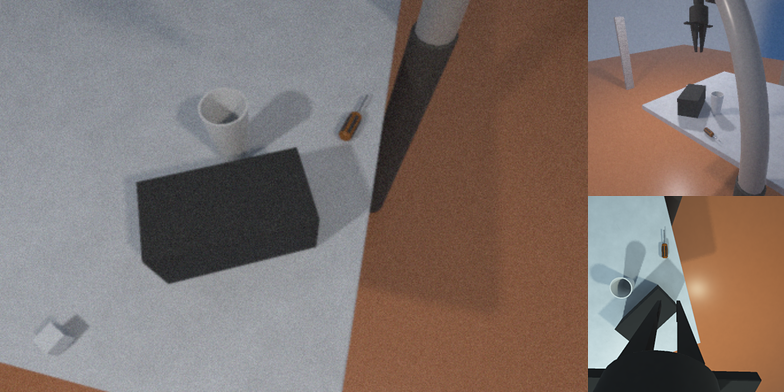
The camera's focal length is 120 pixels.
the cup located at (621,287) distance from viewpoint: 45 cm.
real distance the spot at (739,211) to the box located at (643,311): 136 cm.
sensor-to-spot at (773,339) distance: 167 cm.
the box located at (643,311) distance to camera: 41 cm.
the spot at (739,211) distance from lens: 124 cm.
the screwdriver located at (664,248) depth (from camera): 46 cm.
